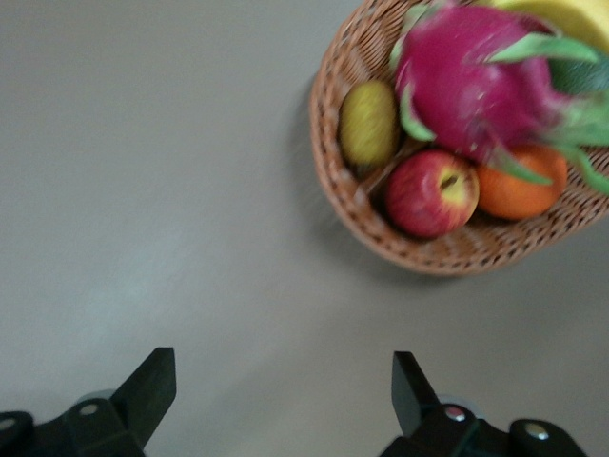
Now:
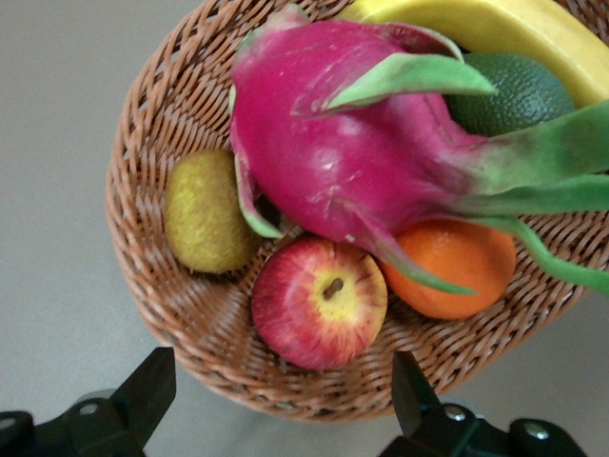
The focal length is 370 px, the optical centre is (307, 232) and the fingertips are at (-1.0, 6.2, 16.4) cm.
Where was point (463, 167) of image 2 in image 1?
[557, 109]
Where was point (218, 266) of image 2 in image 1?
[373, 159]
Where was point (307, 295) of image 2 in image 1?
[436, 182]
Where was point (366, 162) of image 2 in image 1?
[502, 97]
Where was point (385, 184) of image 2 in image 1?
[509, 113]
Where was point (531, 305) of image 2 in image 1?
[567, 218]
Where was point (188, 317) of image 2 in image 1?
[342, 191]
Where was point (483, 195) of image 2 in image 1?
[564, 129]
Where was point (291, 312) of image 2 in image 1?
[425, 191]
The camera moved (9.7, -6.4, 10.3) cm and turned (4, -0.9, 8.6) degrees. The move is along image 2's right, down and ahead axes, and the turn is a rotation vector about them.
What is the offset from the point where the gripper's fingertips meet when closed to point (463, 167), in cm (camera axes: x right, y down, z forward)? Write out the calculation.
Match in image 1: (557, 109)
Lens distortion: small
Without the rotation = (557, 109) rotated by (-4, 0.9, -8.6) degrees = (540, 100)
Disparity in x = 540 − 463 = 77 px
Pixels from centre = 540 − 307 = 233 px
Depth = (focal length × move right − pixels from centre × move ahead) ÷ disparity = (370 × 9.7 − 233 × 10.3) ÷ 77 = (3589 − 2399.9) ÷ 77 = 1189.1 ÷ 77 = 15.4 cm
Right of the camera = (x − centre x) × depth ÷ focal length = (463 − 307) × 15.4 ÷ 370 = 6.5 cm
Down from the camera = (y − centre y) × depth ÷ focal length = (167 − 232) × 15.4 ÷ 370 = -2.7 cm
From the fingertips = (right, down, depth) − fingertips = (6.5, -2.7, 15.4) − (-1.0, 6.2, 16.4) = (7.5, -8.9, -1.0) cm
Would closing now pinch that exact spot? no
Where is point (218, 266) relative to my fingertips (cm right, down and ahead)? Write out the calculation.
Match in image 1: (373, 159)
Lens distortion: small
Without the rotation = (373, 159) rotated by (-4, 0.9, -8.6) degrees = (369, 176)
Disparity in x = 369 − 218 = 151 px
Pixels from centre = 369 − 307 = 62 px
Depth = (focal length × move right − pixels from centre × move ahead) ÷ disparity = (370 × 9.7 − 62 × 10.3) ÷ 151 = (3589 − 638.6) ÷ 151 = 2950.4 ÷ 151 = 19.5 cm
Right of the camera = (x − centre x) × depth ÷ focal length = (218 − 307) × 19.5 ÷ 370 = -4.7 cm
Down from the camera = (y − centre y) × depth ÷ focal length = (266 − 232) × 19.5 ÷ 370 = 1.8 cm
From the fingertips = (right, down, depth) − fingertips = (-4.7, 1.8, 19.5) − (-1.0, 6.2, 16.4) = (-3.7, -4.4, 3.1) cm
Would closing now pinch that exact spot? no
